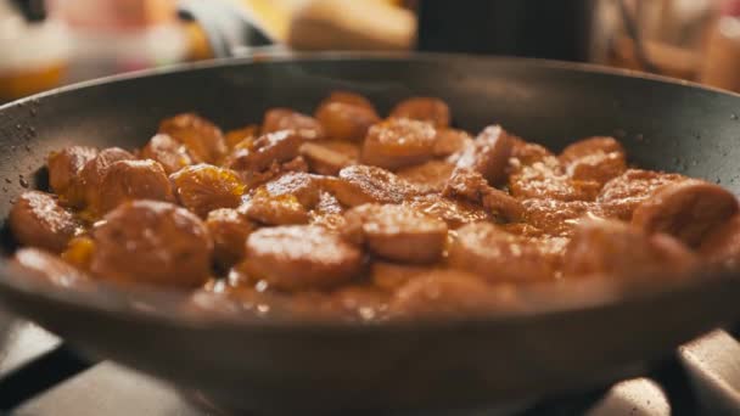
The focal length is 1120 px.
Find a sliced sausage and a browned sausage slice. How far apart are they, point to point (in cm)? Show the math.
Sliced sausage: pixel (450, 296), depth: about 29.5 cm
Browned sausage slice: pixel (622, 251), depth: about 30.7 cm
Offset in the image plane: about 4.9 cm
Depth offset = 30.7 - 29.5 = 1.2 cm
Straight-line distance = sqrt(offset in the image plane^2 + depth offset^2) = sqrt(4.9^2 + 1.2^2) = 5.0 cm
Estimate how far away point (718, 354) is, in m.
0.386
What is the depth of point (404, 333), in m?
0.265
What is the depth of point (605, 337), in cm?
28.2
